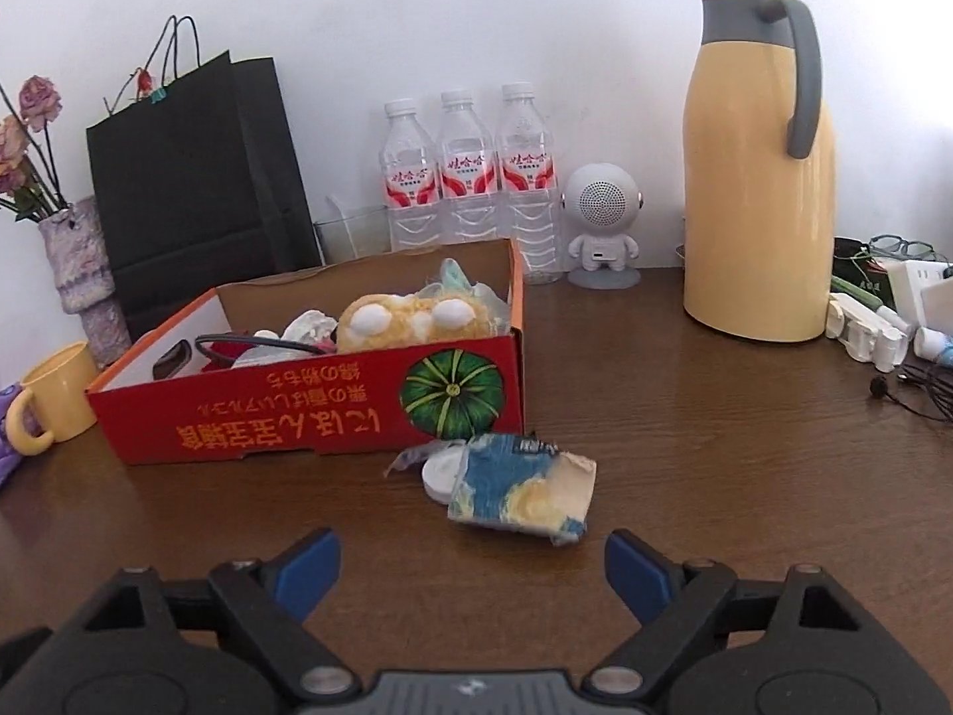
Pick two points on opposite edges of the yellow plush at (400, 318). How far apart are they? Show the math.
Actual size ~ 9.3 cm
Endpoints: (338, 326), (487, 309)
Size in pixels = sqrt((487 - 338)**2 + (326 - 309)**2) = 150 px
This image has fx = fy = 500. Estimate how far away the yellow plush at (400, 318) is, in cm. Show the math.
Depth = focal length * actual size / size in pixels = 500 * 9.3 / 150 = 31.0 cm
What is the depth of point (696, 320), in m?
0.402
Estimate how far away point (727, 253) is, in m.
0.341
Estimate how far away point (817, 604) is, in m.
0.072
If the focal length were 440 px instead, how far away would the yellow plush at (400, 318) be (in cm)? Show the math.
Depth = focal length * actual size / size in pixels = 440 * 9.3 / 150 = 27.3 cm
